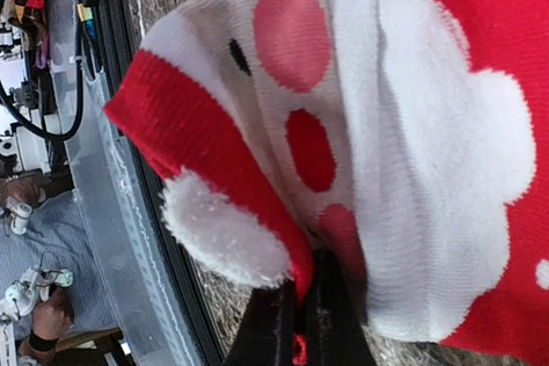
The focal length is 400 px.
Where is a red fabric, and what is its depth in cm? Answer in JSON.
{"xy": [181, 129], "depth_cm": 6.6}
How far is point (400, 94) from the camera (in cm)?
6.3
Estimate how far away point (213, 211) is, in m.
0.064
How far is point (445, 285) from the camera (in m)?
0.063
